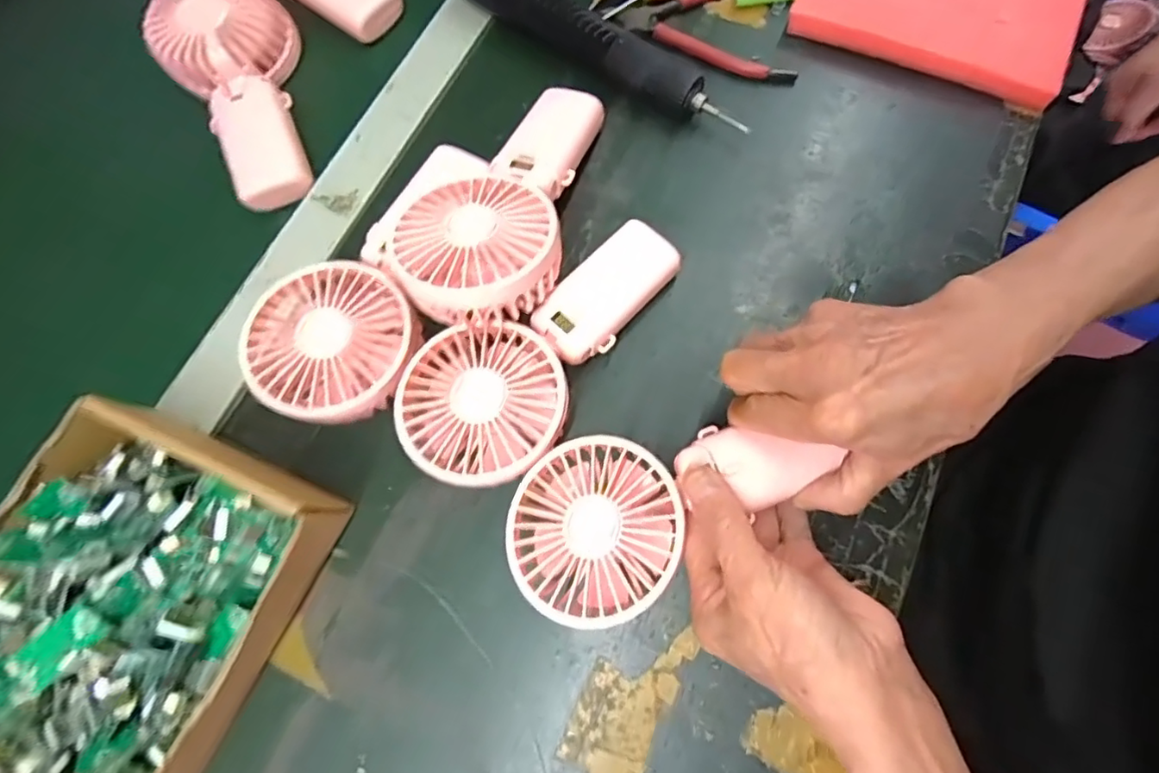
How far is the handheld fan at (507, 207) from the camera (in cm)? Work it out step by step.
Edge pixels: (391, 275), (601, 103)
Physical size: about 16.5 cm
Size in pixels = sqrt((601 - 391)^2 + (275 - 103)^2) = 271 px
Focal length: about 570 px
Depth = focal length * physical size / size in pixels = 570 * 16.5 / 271 = 34.7 cm
